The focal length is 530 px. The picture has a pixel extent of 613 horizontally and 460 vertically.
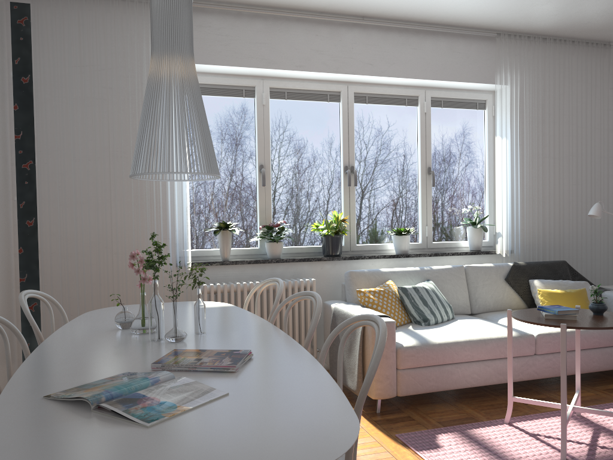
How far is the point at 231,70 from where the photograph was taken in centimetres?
425

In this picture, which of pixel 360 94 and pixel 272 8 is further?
pixel 360 94

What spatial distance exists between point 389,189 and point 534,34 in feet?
6.42

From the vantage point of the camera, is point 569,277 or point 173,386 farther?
point 569,277

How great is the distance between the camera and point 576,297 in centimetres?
415

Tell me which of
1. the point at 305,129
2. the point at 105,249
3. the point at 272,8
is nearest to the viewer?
the point at 105,249

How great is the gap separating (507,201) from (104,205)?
3.42 m

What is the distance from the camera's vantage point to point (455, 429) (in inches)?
120

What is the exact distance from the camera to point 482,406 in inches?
136

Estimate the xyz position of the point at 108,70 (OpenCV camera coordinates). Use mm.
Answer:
(-1419, -1210, 3806)

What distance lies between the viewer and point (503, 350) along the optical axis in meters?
3.56

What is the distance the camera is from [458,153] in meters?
5.02

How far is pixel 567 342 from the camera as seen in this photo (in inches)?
146

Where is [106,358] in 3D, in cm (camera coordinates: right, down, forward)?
(-67, 40, 178)

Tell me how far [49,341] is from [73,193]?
194cm

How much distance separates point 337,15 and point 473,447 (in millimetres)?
3364

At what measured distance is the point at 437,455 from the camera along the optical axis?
2.73 meters

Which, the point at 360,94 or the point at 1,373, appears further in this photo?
the point at 360,94

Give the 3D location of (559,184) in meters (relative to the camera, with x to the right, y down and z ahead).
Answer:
(2.36, -0.51, 4.95)

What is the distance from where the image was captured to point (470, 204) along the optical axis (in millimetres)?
5072

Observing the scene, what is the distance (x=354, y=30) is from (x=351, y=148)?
97cm

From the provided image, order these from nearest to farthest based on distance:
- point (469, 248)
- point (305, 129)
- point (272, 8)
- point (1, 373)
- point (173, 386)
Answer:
point (173, 386), point (1, 373), point (272, 8), point (305, 129), point (469, 248)

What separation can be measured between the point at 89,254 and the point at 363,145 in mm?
2457
